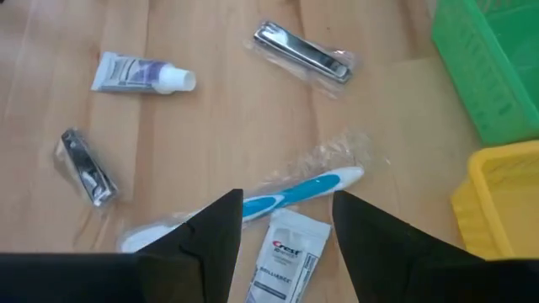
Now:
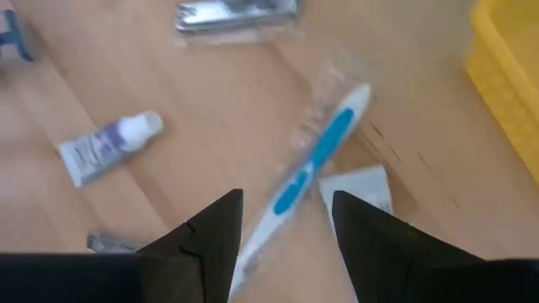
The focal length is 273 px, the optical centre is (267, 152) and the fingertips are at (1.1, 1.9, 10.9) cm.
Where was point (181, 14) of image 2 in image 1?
[263, 28]
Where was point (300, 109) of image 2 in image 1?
[300, 151]
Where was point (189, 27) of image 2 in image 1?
[262, 39]
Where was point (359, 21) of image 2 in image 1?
[382, 119]
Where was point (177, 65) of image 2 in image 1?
[235, 57]
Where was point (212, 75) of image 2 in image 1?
[254, 80]
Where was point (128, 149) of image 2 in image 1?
[155, 87]
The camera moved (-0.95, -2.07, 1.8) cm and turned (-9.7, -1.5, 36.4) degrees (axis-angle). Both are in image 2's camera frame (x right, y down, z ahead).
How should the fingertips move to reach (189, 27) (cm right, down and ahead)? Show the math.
Match in image 1: (262, 39)
Lens distortion: small
With the camera's turn undone = (262, 39) rotated by (9.7, 1.5, -36.4) degrees = (182, 10)
Parallax in y = 10 - 27 = -17 px
Pixels from centre = 10 - 152 = -142 px
Depth = (focal length · move down - pixels from centre · move ahead) / parallax = (273 · (-2.07) - (-142) · 1.8) / (-17) = (-565.11 - (-255.6)) / (-17) = -309.51 / (-17) = 18.2 cm
Right of the camera = (x - centre x) · depth / focal length = (189 - 267) · 18.2 / 273 = -5.2 cm
Down from the camera = (y - centre y) · depth / focal length = (27 - 152) · 18.2 / 273 = -8.3 cm
Offset = (right, down, depth) - fingertips = (-5.2, -8.3, 18.2) - (1.1, 1.9, 10.9) = (-6.3, -10.2, 7.3) cm
Between the fingers? no
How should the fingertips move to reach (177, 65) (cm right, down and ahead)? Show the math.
Match in image 1: (235, 57)
Lens distortion: small
With the camera's turn undone = (235, 57) rotated by (9.7, 1.5, -36.4) degrees = (172, 44)
Parallax in y = 44 - 65 = -21 px
Pixels from centre = 44 - 152 = -108 px
Depth = (focal length · move down - pixels from centre · move ahead) / parallax = (273 · (-2.07) - (-108) · 1.8) / (-21) = (-565.11 - (-194.4)) / (-21) = -370.71 / (-21) = 17.7 cm
Right of the camera = (x - centre x) · depth / focal length = (177 - 267) · 17.7 / 273 = -5.8 cm
Down from the camera = (y - centre y) · depth / focal length = (65 - 152) · 17.7 / 273 = -5.6 cm
Offset = (right, down, depth) - fingertips = (-5.8, -5.6, 17.7) - (1.1, 1.9, 10.9) = (-6.9, -7.5, 6.8) cm
Between the fingers? no
